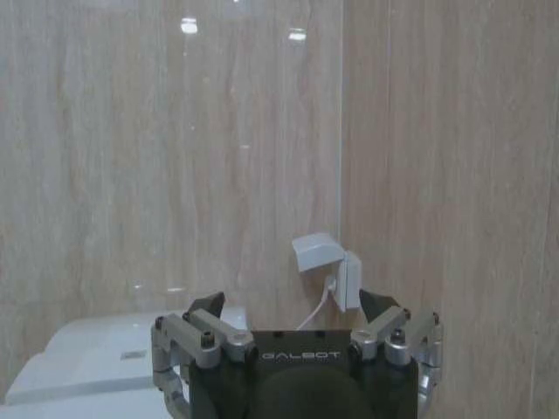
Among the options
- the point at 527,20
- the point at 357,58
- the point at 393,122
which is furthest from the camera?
the point at 357,58

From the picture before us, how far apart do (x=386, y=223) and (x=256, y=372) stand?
1.568 ft

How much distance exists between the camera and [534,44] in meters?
0.278

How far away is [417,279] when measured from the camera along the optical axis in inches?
17.83

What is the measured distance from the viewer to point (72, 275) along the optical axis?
0.724m

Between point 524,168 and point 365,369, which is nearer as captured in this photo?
point 365,369

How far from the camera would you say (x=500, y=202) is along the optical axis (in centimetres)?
30.9

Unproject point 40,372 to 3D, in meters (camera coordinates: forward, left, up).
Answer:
(0.502, 0.429, -0.215)

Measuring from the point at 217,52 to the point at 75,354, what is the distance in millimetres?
591

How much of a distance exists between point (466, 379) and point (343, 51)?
632mm

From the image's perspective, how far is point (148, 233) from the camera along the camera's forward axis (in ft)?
2.436

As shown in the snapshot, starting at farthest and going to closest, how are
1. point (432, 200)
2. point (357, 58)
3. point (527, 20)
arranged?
point (357, 58) → point (432, 200) → point (527, 20)

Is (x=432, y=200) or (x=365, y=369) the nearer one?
(x=365, y=369)

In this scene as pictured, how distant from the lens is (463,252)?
361 mm

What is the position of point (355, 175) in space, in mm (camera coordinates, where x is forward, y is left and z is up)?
(699, -180, 68)

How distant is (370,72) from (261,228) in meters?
0.397

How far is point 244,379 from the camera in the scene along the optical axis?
0.123 meters

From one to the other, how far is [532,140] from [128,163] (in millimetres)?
778

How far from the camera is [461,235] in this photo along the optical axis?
0.363m

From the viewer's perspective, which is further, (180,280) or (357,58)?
(180,280)

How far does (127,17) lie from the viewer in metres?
0.696

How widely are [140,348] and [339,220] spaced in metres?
0.539

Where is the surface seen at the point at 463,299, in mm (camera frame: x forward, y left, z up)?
(360, -232, -85)
